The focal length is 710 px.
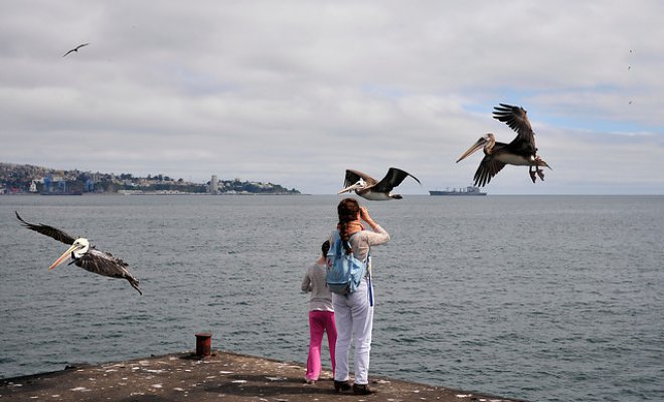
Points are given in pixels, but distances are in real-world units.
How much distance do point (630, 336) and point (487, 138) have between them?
93.1 ft

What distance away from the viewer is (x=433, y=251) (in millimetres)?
75500

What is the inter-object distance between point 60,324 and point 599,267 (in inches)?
1730

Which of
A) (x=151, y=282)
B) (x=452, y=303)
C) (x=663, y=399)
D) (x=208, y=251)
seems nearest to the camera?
(x=663, y=399)

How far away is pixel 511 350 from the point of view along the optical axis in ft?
93.2

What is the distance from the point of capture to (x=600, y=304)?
40062 mm

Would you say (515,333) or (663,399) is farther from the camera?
(515,333)

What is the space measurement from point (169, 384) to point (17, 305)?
31.9 meters

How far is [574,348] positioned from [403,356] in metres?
7.47

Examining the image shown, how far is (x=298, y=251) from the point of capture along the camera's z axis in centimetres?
7412

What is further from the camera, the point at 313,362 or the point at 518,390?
the point at 518,390

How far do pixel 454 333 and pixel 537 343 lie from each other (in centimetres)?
366

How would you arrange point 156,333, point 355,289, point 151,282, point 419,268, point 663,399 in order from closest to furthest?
point 355,289, point 663,399, point 156,333, point 151,282, point 419,268

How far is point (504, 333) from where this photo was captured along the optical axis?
31828mm

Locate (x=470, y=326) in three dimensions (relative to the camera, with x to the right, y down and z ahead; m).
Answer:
(6.50, 5.89, 33.16)

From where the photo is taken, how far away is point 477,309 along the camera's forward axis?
38188mm

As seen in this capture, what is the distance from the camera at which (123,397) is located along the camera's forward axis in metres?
9.48

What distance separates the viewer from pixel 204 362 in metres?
11.7

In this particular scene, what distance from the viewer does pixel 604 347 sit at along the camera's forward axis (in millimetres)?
28938

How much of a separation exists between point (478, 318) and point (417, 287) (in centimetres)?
1054

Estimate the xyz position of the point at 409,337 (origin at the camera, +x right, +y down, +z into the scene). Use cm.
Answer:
(334, 584, 3020)

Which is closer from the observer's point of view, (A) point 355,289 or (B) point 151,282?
(A) point 355,289

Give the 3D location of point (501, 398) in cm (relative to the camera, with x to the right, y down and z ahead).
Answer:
(242, 282, 1008)
